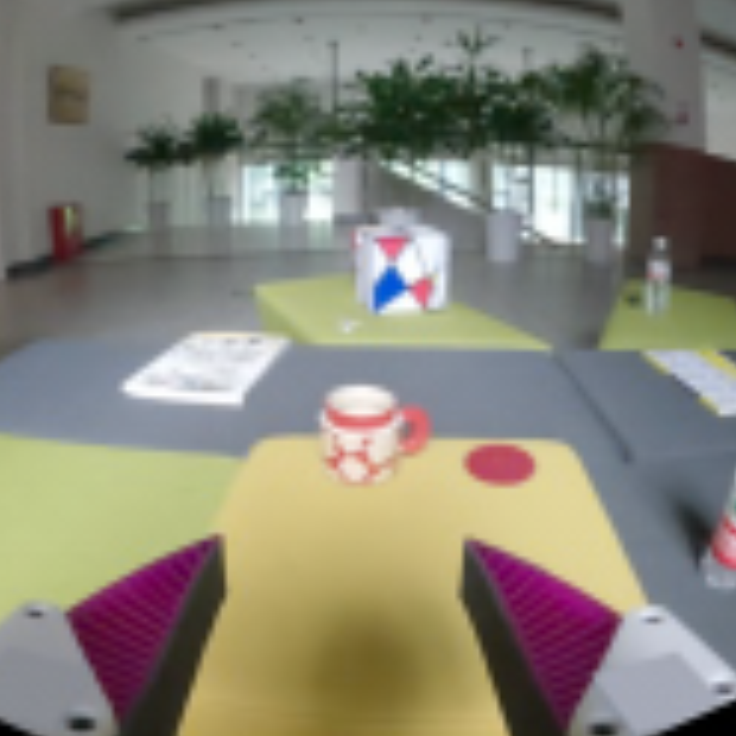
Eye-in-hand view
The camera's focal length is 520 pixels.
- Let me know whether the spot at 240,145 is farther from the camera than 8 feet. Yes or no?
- Yes
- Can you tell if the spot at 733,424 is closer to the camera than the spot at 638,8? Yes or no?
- Yes
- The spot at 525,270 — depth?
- 13.3 feet
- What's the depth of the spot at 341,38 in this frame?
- 22.1 feet
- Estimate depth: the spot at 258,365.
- 3.4 feet
